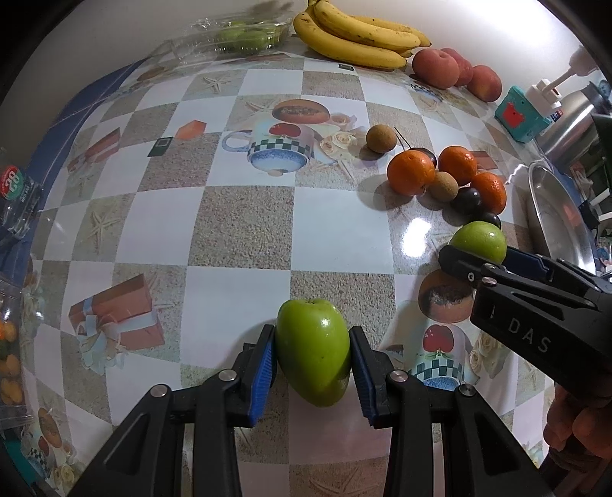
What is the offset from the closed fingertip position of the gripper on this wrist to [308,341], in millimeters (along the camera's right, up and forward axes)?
(0, 4, -35)

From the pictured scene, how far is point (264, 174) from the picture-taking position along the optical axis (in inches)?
6.34

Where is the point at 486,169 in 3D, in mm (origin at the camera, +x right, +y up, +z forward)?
(202, 115, 195)

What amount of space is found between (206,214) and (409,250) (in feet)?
0.471

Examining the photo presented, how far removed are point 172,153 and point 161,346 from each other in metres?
0.157

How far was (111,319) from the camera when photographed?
0.394ft

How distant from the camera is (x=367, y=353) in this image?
0.294ft

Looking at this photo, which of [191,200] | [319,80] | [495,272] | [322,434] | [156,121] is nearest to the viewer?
[495,272]

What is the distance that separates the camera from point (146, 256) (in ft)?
0.444

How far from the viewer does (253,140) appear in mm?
170

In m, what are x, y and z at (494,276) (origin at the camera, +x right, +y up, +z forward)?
(0.088, -0.003, 0.086)

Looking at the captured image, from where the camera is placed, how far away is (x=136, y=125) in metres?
0.169

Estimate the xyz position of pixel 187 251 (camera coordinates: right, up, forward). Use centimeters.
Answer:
(-8.0, 1.2, 13.9)

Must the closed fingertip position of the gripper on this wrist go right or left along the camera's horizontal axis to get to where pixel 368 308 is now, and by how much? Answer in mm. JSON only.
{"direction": "right", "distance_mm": 37}

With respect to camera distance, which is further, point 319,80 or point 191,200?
point 319,80

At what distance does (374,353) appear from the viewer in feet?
0.298

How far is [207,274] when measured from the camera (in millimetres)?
137

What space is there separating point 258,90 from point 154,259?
196mm

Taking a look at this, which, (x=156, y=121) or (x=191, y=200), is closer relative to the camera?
(x=191, y=200)

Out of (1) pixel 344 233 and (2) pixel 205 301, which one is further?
(1) pixel 344 233

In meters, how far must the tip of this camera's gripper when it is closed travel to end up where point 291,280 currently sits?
0.032

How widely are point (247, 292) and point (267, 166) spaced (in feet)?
0.311

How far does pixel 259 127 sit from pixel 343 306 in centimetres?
16.3

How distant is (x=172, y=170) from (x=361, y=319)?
0.599ft

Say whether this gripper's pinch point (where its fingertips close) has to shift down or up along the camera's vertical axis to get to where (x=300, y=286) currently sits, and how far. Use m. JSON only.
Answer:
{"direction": "up", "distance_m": 0.025}

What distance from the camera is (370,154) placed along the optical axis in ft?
0.580

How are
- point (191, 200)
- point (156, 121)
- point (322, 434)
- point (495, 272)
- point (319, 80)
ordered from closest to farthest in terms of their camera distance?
point (495, 272) → point (322, 434) → point (191, 200) → point (156, 121) → point (319, 80)
